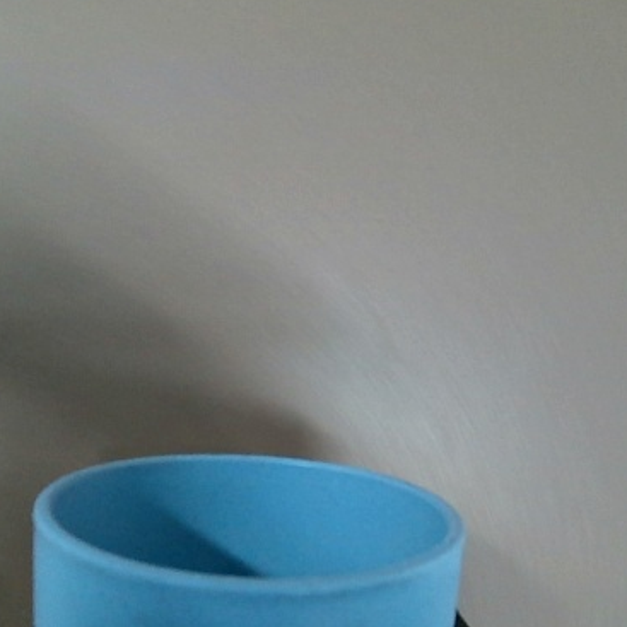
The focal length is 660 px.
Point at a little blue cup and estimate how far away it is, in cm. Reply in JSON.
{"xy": [245, 614], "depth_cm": 8.7}
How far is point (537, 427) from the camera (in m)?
0.187
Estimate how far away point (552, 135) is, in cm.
18.4
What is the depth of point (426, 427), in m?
0.184
